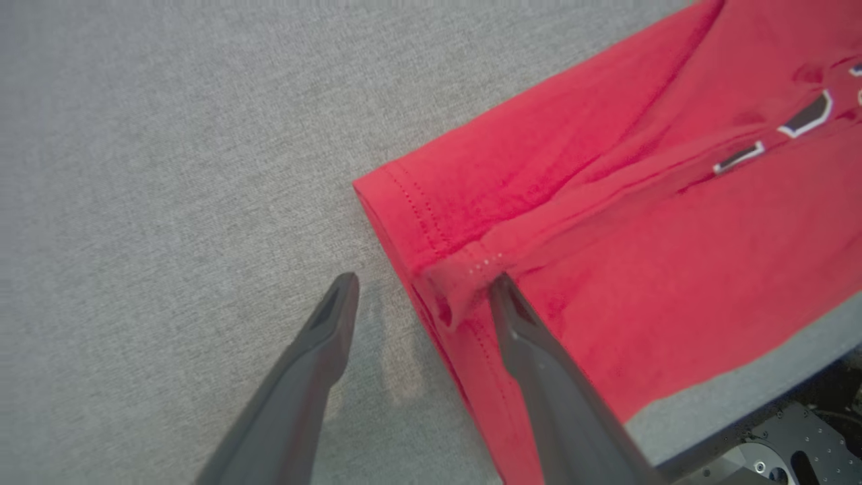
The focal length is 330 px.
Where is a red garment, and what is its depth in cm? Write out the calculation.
Pixel: (677, 253)
Edges: (588, 60), (746, 362)
Span in the image = √((746 − 588)² + (362 − 60)²) = 341 px
Real span ≈ 13.4 cm
Depth = focal length × real span ÷ span in the image = 330 × 13.4 ÷ 341 = 13.0 cm
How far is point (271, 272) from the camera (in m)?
0.131
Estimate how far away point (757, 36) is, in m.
0.133
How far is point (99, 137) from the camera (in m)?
0.140
